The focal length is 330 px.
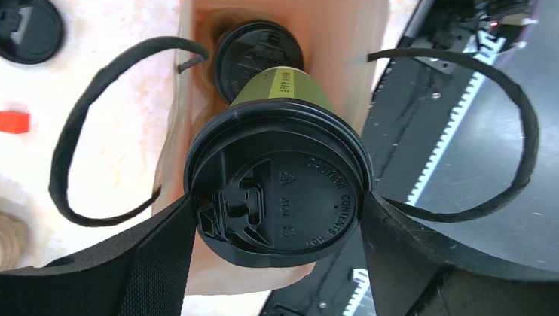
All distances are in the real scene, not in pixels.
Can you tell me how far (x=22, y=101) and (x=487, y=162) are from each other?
0.656 meters

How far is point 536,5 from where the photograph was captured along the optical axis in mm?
439

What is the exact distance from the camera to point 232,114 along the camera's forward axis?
0.136m

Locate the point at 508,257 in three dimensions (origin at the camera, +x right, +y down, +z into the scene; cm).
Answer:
(35.7, 15.6, 50.2)

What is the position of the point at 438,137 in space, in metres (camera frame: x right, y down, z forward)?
(0.228, -0.030, 0.465)

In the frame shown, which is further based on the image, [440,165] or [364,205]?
[440,165]

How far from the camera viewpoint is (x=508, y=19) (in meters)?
0.441

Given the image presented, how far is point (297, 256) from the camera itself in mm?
155

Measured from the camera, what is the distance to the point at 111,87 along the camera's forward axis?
0.435 meters

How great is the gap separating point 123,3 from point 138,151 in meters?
0.194

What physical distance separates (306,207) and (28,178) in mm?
474

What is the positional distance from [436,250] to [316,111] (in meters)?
0.074

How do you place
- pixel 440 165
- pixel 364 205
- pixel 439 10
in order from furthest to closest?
pixel 440 165 > pixel 439 10 > pixel 364 205

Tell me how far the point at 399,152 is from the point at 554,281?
44.5 centimetres

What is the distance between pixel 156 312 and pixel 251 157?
66 millimetres

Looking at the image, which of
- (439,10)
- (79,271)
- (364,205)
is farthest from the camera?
(439,10)

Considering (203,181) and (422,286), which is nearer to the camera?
(422,286)

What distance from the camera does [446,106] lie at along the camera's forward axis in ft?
1.502

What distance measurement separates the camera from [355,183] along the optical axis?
0.138 metres

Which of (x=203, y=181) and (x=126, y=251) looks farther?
(x=203, y=181)

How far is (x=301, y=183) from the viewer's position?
0.140 m

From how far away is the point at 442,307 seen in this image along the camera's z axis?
72 millimetres

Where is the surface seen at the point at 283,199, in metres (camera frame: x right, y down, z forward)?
(0.002, 0.018, 0.144)
